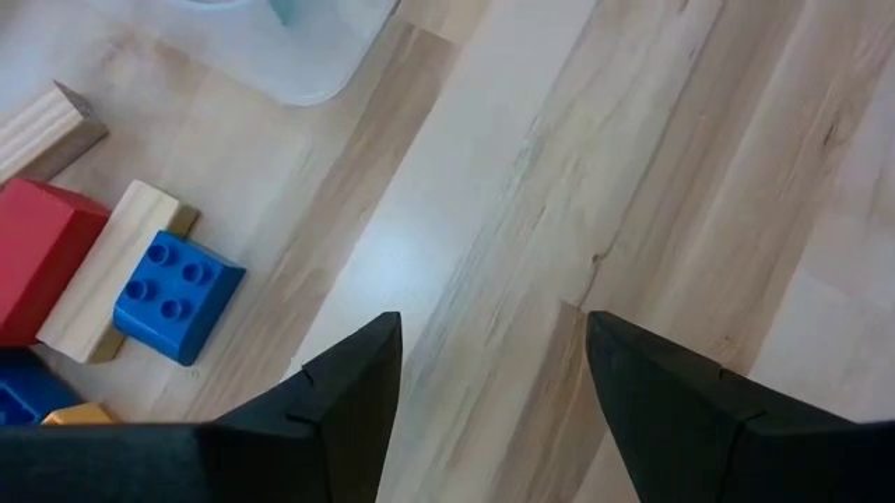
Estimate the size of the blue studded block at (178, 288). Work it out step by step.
True size: about 4.4 cm
Opposite edges: (148, 343), (202, 248)
Size in the image = sqrt((202 - 148)^2 + (343 - 248)^2) = 109 px
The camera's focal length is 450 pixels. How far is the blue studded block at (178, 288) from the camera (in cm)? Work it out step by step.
Distance from the camera = focal length * true size / size in the image = 450 * 4.4 / 109 = 18.2 cm
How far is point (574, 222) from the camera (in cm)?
20.0
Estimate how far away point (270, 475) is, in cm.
4.7
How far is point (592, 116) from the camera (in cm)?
20.5
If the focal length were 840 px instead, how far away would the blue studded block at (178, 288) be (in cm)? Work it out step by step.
Distance from the camera = focal length * true size / size in the image = 840 * 4.4 / 109 = 33.9 cm
